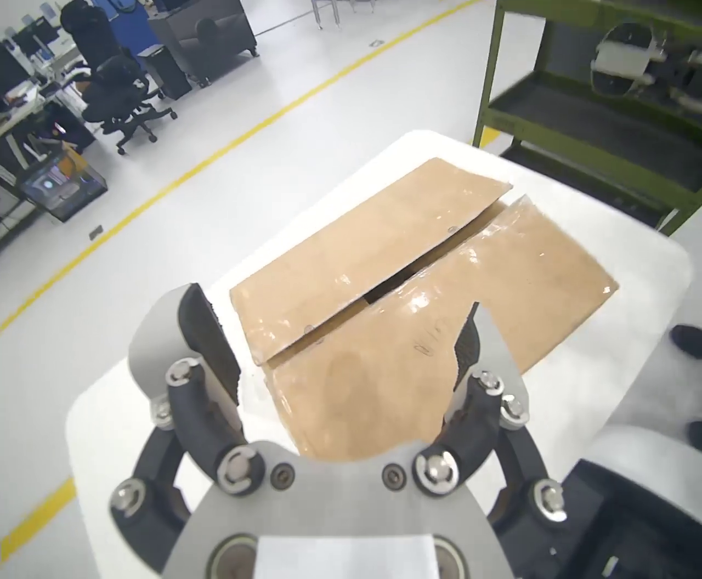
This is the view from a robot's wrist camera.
depth of point 211,104
Measure in millimeters. Format: JSON
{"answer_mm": 2531}
Which is closest to the camera between point 124,294 and point 522,477? Format: JSON
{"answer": "point 522,477"}
Please tell me whether point 225,282 or point 159,289 is farther from the camera. Format: JSON
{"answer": "point 159,289"}
Checking: how far is point 278,389 from my camera right now, in millimeters? Format: JSON
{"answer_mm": 233}
I'd like the distance from the camera to point 543,92. Measure in millimeters. Format: JSON
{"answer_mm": 860}
